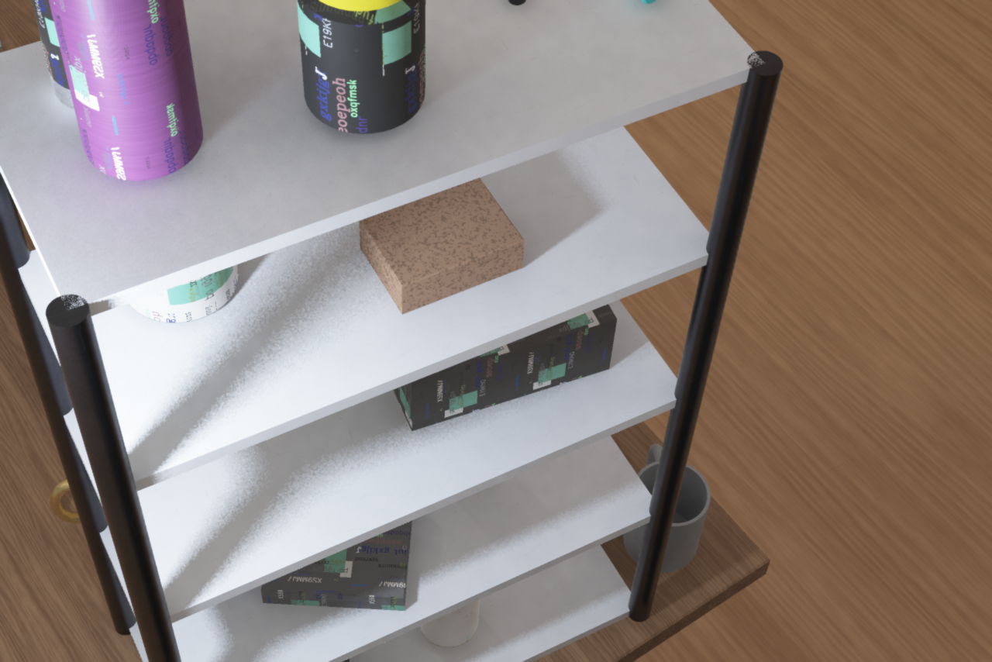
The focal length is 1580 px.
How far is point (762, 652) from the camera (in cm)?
232.6
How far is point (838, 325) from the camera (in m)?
2.71
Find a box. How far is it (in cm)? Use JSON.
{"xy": [441, 245], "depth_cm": 100.0}
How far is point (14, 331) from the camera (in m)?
1.61
